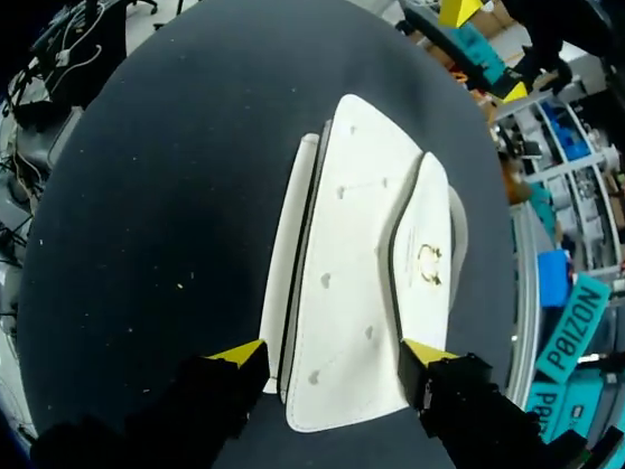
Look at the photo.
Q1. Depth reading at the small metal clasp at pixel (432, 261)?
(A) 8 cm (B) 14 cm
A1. B

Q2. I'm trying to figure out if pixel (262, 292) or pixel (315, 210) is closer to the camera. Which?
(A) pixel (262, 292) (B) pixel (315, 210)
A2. B

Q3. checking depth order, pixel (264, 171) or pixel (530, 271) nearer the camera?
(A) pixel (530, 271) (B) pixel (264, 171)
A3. B

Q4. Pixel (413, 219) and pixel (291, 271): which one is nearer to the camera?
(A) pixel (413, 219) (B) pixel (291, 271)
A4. A

